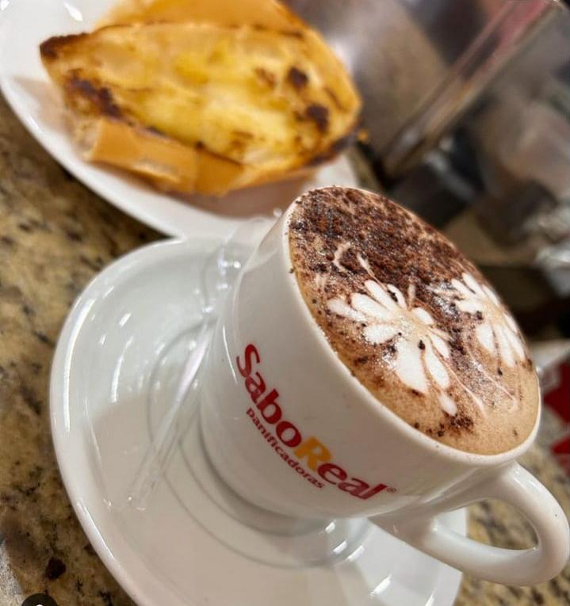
Under 30 cm from the camera, the espresso drink at (412, 320)? Answer: Yep
I need to know which is nearer the camera, the bread slice at (204, 101) or the cup rim at (371, 398). Reply in plain English. Answer: The nearer to the camera, of the bread slice at (204, 101) and the cup rim at (371, 398), is the cup rim.
Now determine: the spot at (187, 262) or the spot at (411, 294), which is farther from the camera? Reply in plain English. Answer: In terms of distance to the camera, between the spot at (187, 262) and the spot at (411, 294) the larger belongs to the spot at (187, 262).
What's the depth to the spot at (510, 484)? A rough figure will do. Reply in plain English. Answer: The spot at (510, 484) lies at roughly 25 cm from the camera.
Is the spot at (267, 53) less than 100 cm away from where the picture was taken? Answer: Yep
How far is the bread slice at (204, 101) to the spot at (267, 53)? A rough figure will do. Reply in plain English. Answer: The actual distance between the bread slice at (204, 101) and the spot at (267, 53) is close to 6 cm.
